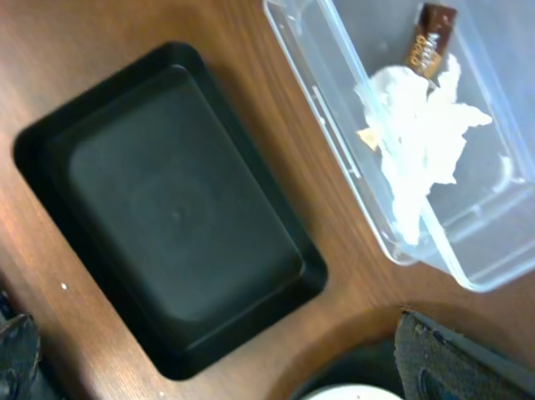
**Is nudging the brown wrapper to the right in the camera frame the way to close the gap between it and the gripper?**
no

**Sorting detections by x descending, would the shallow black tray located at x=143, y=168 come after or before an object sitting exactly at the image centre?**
after

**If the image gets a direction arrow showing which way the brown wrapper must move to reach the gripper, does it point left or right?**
left

